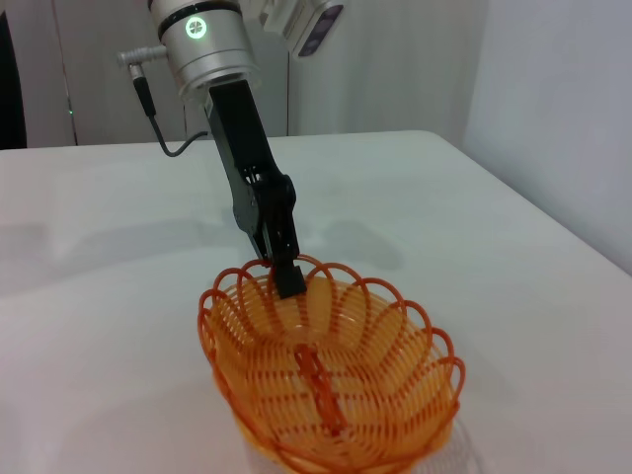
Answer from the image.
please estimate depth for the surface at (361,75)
136.7 cm
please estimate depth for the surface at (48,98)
185.3 cm
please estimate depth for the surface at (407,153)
81.3 cm
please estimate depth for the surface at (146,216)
60.2 cm
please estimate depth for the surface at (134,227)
58.0 cm
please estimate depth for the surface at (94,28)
177.1 cm
